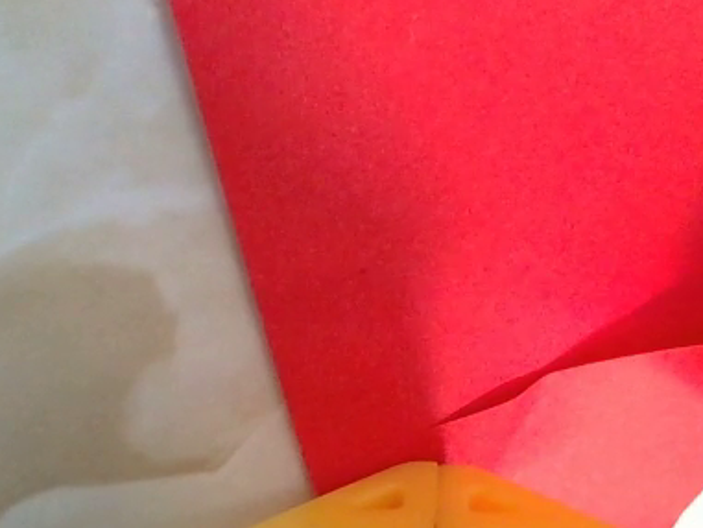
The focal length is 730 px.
distance camera the spot at (521, 165)
Use inches. Number only. 3.2
Which of these two is further from the camera: the spot at (600, 451), the spot at (321, 359)? spot at (600, 451)
Which is the more faraway one, the spot at (423, 442) or the spot at (301, 98)? spot at (423, 442)
Estimate the distance between the camera and the spot at (639, 91). Use inches. Number only. 3.3
How far do you reckon the spot at (321, 359) is from the spot at (423, 442) in inches? Number only. 0.8
Find the distance between the spot at (61, 497) and the camera. Use inches. Number only. 2.9
